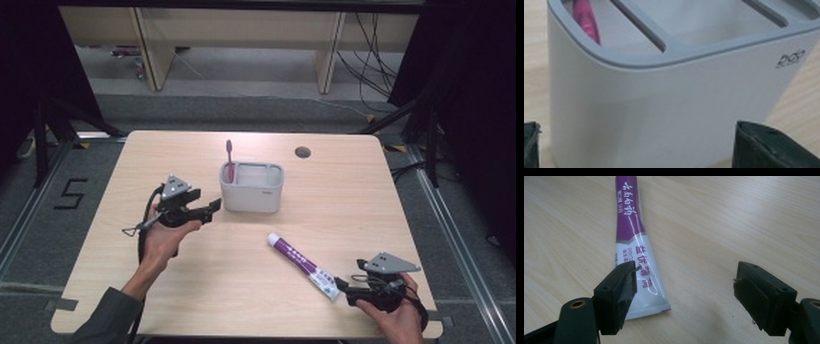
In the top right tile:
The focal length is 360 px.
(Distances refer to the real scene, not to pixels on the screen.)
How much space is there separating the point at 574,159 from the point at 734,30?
0.429ft

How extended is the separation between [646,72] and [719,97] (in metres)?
0.059

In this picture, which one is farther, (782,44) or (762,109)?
(762,109)

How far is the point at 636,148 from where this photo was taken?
0.609ft

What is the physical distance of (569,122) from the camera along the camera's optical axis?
0.597 feet

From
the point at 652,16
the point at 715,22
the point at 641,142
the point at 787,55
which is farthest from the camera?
the point at 715,22

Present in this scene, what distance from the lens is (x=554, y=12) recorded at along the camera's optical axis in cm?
16.1

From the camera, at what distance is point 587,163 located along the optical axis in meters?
0.188

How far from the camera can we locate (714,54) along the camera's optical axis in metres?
0.167

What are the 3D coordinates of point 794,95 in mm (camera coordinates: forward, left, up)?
(362, -112, -12)

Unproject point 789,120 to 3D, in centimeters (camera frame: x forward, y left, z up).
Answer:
(33.0, -9.9, -3.2)

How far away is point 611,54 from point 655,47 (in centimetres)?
3.1

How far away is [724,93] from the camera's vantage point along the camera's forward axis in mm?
196

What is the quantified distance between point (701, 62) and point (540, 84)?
0.171m

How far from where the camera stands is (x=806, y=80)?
38.8cm

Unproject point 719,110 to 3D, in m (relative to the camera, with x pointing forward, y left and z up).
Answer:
(0.206, -0.025, -0.015)

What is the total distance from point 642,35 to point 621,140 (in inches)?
2.06

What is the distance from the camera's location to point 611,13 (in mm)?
194

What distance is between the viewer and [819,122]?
0.339 meters

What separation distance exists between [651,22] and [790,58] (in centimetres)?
8.3

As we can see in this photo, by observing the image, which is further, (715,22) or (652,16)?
(715,22)

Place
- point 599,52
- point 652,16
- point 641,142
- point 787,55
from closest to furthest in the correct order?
point 599,52 → point 641,142 → point 787,55 → point 652,16
